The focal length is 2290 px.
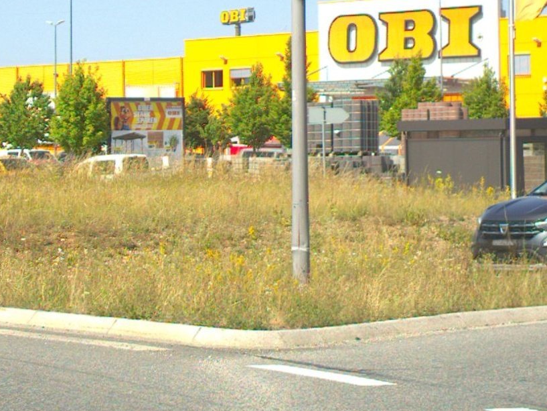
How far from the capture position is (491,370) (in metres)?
15.1

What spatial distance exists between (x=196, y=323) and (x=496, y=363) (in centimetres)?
259

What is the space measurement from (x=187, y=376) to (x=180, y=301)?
165 inches

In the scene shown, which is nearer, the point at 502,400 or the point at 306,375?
the point at 502,400

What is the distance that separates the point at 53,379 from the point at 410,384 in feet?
6.98

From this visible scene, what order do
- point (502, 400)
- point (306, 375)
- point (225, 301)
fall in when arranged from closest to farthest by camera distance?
point (502, 400) → point (306, 375) → point (225, 301)

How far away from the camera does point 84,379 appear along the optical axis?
13746mm

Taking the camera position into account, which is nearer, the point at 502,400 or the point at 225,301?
the point at 502,400

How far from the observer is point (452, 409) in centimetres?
1224

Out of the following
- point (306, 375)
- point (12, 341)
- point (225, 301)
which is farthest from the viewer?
point (225, 301)

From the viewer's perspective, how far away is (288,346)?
1673cm

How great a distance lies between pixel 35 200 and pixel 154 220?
5.47 ft

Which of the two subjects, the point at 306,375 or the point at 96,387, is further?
the point at 306,375

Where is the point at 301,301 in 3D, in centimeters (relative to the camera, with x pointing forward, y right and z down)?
(1800, 22, 74)

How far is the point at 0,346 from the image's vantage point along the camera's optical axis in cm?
1603

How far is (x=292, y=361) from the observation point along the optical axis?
15281mm

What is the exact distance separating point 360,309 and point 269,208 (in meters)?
15.2

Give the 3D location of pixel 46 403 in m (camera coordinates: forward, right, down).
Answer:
(12.52, -1.24, 1.07)

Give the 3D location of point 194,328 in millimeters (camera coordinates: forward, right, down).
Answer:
(17066, -589, 905)

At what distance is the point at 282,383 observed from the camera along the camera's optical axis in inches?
535

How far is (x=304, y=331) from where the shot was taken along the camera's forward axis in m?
17.0

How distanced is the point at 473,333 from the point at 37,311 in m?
3.52

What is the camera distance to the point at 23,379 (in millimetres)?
13772
